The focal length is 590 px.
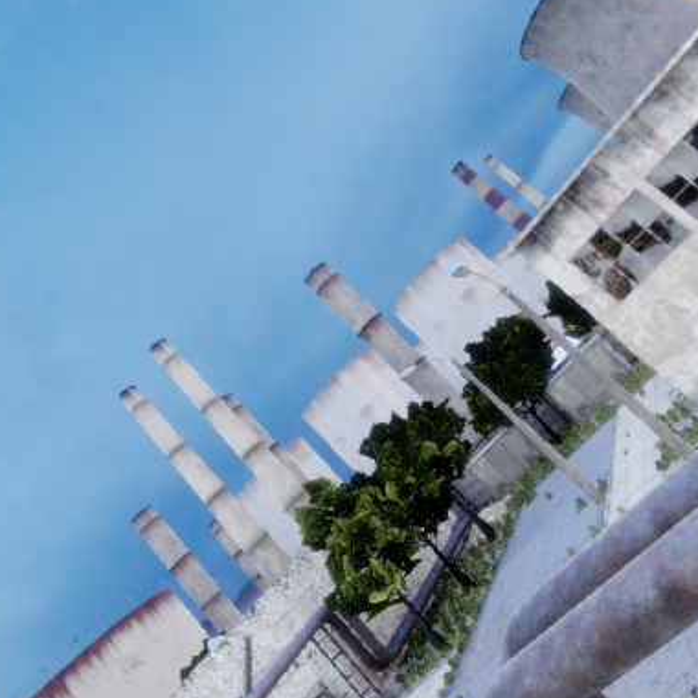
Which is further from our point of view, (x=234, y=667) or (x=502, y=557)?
(x=234, y=667)

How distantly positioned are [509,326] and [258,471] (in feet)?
88.8

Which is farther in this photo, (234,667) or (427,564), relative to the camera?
(427,564)

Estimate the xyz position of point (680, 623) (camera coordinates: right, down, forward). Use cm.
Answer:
(259, 210, 470)

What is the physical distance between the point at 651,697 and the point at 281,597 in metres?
23.5

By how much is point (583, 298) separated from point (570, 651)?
19450mm

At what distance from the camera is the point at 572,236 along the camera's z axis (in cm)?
2221

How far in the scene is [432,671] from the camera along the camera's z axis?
28508 mm

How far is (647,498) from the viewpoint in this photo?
5.79 m

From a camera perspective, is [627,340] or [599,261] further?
[599,261]

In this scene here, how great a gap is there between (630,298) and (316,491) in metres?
18.0

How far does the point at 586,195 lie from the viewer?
2164cm

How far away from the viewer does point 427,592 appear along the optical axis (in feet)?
123

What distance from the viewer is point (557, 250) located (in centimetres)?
2259

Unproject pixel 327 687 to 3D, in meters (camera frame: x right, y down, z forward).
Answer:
(-0.93, 17.58, 33.85)

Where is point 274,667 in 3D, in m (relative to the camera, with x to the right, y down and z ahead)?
(-3.15, 13.87, 28.49)

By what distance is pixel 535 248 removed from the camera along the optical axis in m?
23.0

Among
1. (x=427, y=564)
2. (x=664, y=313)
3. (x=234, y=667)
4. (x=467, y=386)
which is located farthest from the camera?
(x=467, y=386)

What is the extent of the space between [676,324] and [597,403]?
853 inches

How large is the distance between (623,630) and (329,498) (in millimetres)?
26612

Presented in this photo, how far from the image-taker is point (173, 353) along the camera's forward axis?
6110 cm

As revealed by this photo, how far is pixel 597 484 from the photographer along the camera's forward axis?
93.7 ft

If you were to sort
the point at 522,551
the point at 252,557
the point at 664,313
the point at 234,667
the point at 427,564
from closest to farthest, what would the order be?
the point at 664,313 < the point at 522,551 < the point at 234,667 < the point at 427,564 < the point at 252,557
